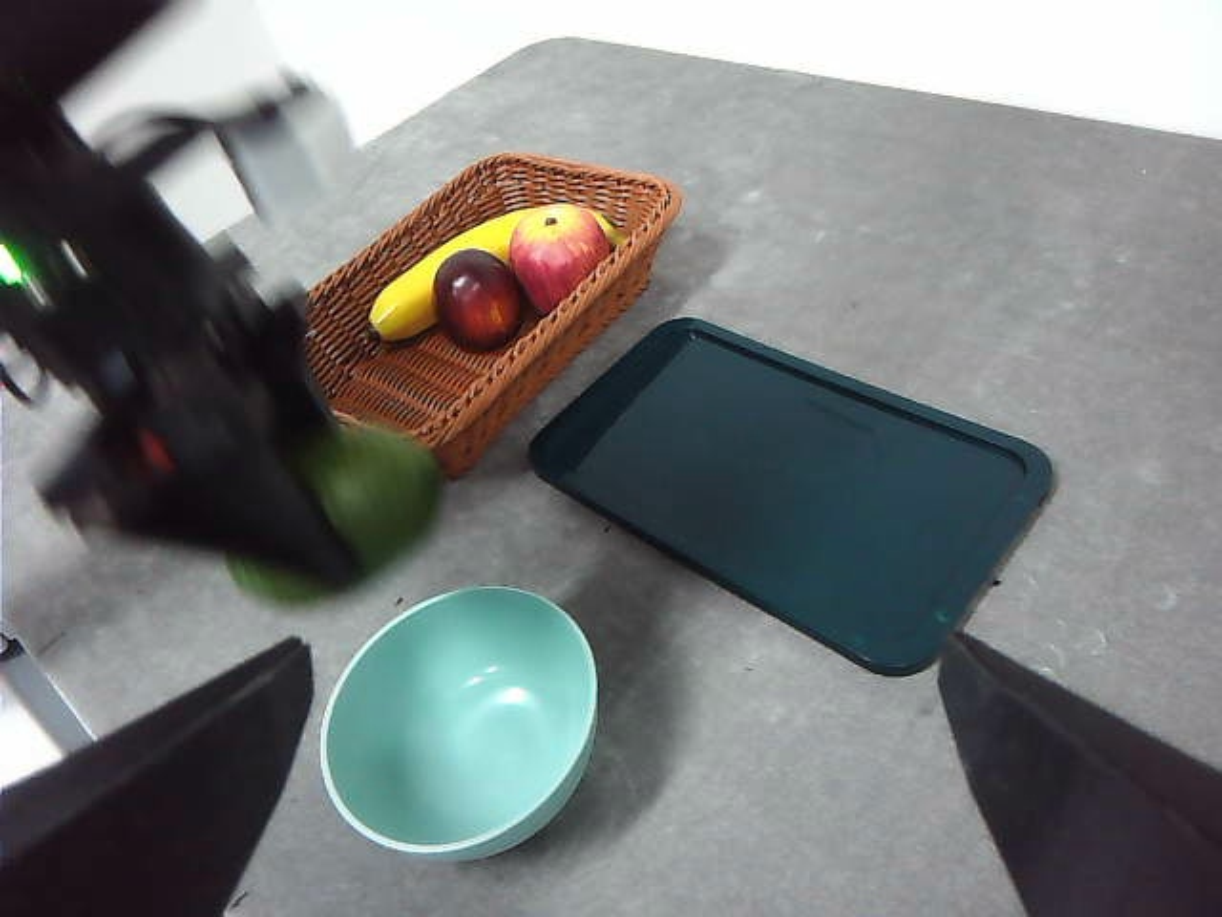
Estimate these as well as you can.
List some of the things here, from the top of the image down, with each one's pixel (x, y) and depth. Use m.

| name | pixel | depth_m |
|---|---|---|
| red apple | [554, 247] | 0.569 |
| red apple | [476, 297] | 0.571 |
| yellow banana | [405, 308] | 0.604 |
| brown wicker basket | [455, 402] | 0.494 |
| dark green tray | [867, 520] | 0.455 |
| mint green bowl | [463, 726] | 0.407 |

